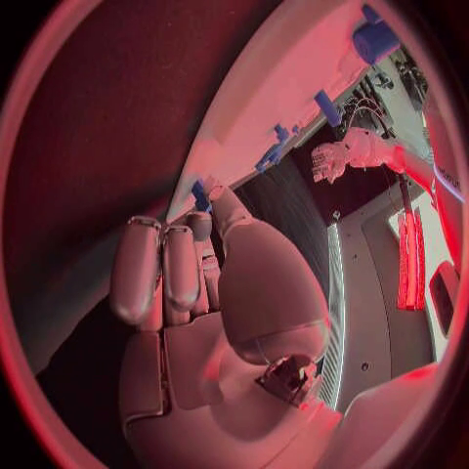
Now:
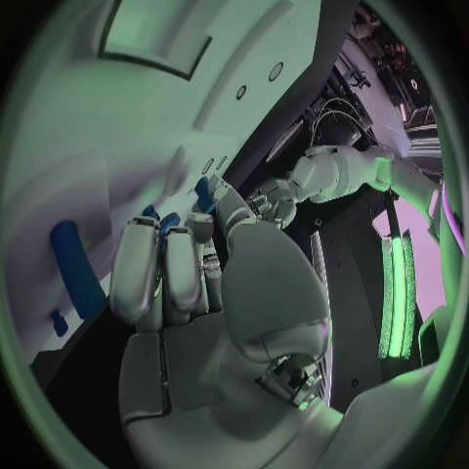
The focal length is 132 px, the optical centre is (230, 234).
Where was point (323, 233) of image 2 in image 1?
[341, 226]
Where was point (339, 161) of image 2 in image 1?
[369, 140]
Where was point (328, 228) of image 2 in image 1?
[346, 222]
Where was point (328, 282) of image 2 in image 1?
[344, 273]
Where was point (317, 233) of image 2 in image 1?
[334, 225]
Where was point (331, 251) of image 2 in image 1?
[348, 244]
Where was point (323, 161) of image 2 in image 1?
[360, 138]
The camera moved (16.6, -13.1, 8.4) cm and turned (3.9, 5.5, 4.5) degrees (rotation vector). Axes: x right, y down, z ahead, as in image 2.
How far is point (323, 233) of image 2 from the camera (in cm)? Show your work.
Match in image 1: (341, 226)
Lens distortion: too large to triangulate
Estimated depth ≈ 232.5 cm
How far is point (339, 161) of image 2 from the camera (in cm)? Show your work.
Match in image 1: (369, 140)
Lens distortion: too large to triangulate
Estimated depth ≈ 20.9 cm
